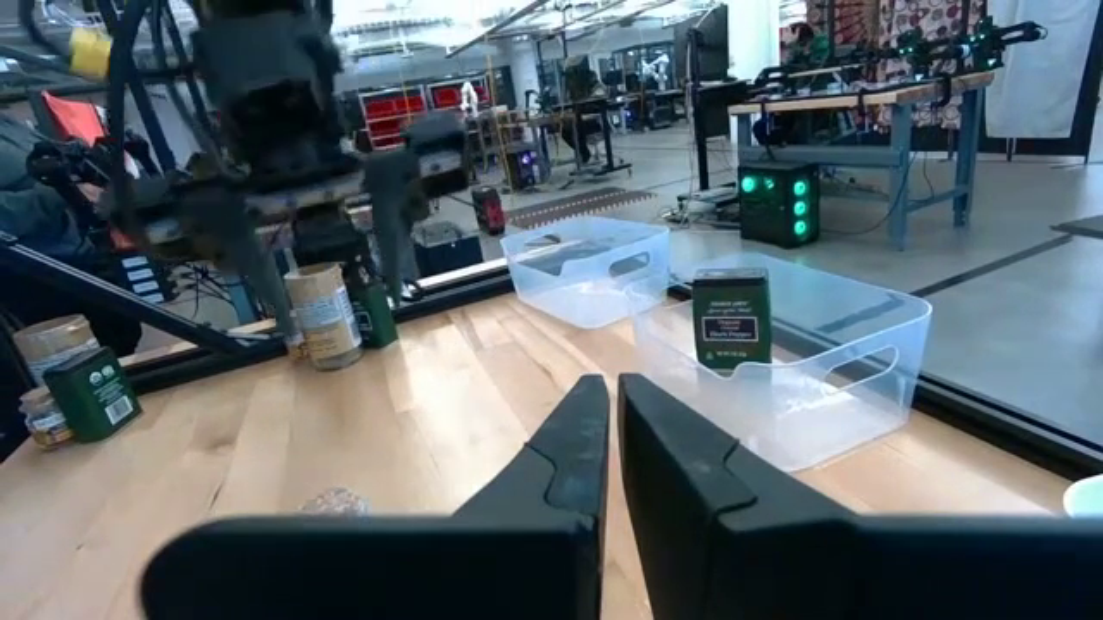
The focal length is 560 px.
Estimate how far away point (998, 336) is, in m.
1.99
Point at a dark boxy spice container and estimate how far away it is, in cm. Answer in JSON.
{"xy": [729, 322], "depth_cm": 45.4}
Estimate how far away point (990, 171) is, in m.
3.92
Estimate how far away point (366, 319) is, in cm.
66.7
